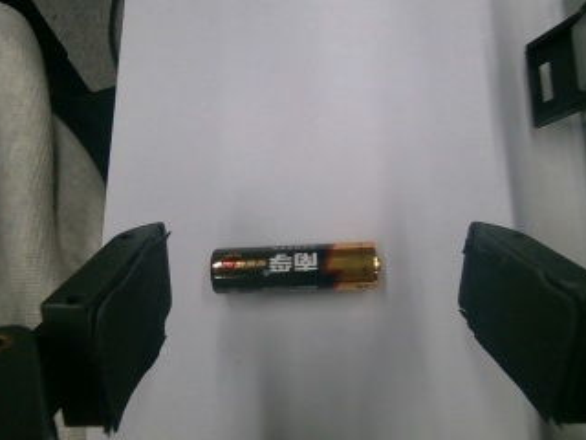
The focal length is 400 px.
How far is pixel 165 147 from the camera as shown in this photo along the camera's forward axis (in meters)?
0.140

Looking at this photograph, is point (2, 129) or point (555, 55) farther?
point (2, 129)

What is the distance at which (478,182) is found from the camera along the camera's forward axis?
0.130m

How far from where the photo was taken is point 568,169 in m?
0.129

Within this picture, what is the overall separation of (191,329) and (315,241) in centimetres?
5.0

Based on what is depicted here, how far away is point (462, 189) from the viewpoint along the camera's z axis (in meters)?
0.130

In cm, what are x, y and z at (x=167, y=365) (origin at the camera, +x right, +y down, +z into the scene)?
(-4.0, 4.7, 12.7)

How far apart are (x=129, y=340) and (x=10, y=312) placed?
112 mm

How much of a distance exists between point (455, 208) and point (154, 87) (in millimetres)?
114

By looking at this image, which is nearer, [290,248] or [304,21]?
[290,248]

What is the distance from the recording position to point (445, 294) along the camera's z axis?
12.5cm

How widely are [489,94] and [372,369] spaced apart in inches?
3.86

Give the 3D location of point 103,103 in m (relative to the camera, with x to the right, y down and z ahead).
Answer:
(-0.137, -0.084, 0.283)

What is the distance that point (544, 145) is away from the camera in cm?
13.1

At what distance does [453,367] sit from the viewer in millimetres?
121

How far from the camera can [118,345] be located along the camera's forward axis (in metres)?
0.068

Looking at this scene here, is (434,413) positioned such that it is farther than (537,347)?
Yes
